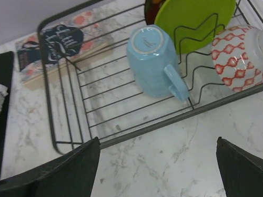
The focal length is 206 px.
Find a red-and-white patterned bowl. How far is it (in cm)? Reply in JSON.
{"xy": [245, 48], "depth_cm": 29.2}
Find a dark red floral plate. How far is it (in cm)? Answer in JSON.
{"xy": [153, 1], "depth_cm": 34.6}
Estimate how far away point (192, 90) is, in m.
0.40
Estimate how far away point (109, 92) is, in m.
0.42
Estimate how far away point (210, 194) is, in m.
0.34
